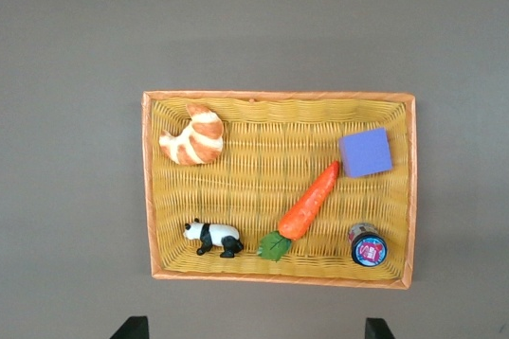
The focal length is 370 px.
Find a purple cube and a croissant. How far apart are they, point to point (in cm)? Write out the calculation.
Purple cube: pixel (364, 150), depth ≈ 51.9 cm
Croissant: pixel (199, 144), depth ≈ 55.3 cm
Gap across the image ≈ 24.1 cm
Depth gap = 55.3 - 51.9 = 3.4 cm
Distance = sqrt(gap across the image^2 + depth gap^2) = sqrt(24.1^2 + 3.4^2) = 24.3 cm
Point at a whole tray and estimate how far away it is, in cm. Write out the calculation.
Location: (281, 135)
Opposite edges: (145, 188), (415, 190)
Size in the image = sqrt((415 - 145)^2 + (190 - 188)^2) = 270 px
Real size ≈ 39.8 cm
Depth = focal length * real size / size in the image = 370 * 39.8 / 270 = 54.5 cm
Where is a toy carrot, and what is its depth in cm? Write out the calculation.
Location: (294, 224)
Opposite edges: (263, 258), (337, 177)
Size in the image = sqrt((337 - 263)^2 + (258 - 177)^2) = 110 px
Real size ≈ 16.9 cm
Depth = focal length * real size / size in the image = 370 * 16.9 / 110 = 56.8 cm
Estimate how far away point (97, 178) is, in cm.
61.9
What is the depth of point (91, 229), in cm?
62.9
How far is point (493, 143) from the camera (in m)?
0.570
